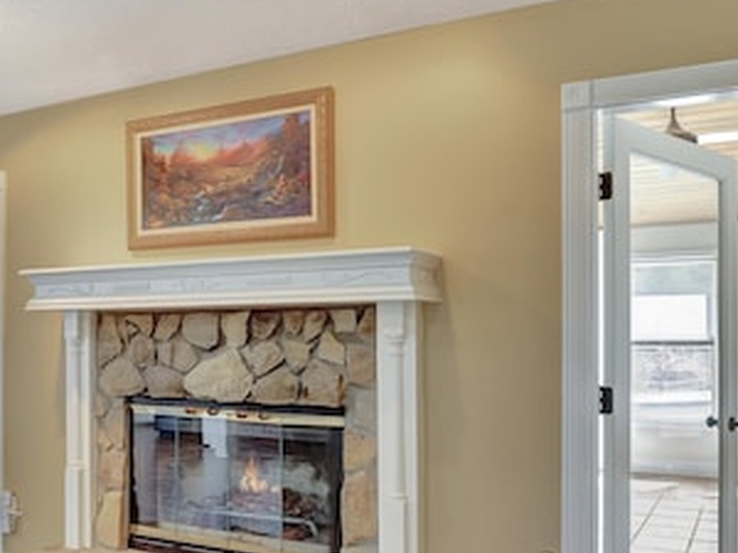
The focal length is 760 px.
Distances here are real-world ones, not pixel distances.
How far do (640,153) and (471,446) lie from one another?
4.11 feet

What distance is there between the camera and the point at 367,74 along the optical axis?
315 centimetres

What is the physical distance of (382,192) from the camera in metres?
3.09

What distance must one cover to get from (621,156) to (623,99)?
201 mm

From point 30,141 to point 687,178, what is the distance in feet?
10.4

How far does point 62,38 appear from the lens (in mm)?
3403

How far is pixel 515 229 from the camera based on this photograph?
2.83 metres

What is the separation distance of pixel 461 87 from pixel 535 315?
90cm

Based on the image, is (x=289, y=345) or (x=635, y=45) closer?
(x=635, y=45)

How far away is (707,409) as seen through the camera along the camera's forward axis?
125 inches

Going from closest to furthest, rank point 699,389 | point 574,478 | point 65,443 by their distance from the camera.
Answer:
point 574,478
point 699,389
point 65,443

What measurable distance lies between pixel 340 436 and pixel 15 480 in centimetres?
194

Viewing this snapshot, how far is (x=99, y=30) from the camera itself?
3321 mm

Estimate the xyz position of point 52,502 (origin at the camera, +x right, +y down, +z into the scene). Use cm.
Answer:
(-162, 116, 373)

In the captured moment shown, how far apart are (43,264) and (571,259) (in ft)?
8.80

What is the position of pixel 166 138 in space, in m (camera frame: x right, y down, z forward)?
(-0.94, -0.62, 3.59)

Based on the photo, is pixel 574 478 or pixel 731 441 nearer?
pixel 574 478

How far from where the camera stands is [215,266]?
10.4 ft

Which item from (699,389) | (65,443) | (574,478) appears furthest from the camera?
(65,443)

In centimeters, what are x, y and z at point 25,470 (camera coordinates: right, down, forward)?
(-179, 102, 383)

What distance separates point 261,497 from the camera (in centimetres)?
330

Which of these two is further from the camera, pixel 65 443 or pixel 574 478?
pixel 65 443

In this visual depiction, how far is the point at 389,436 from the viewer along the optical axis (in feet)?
9.46
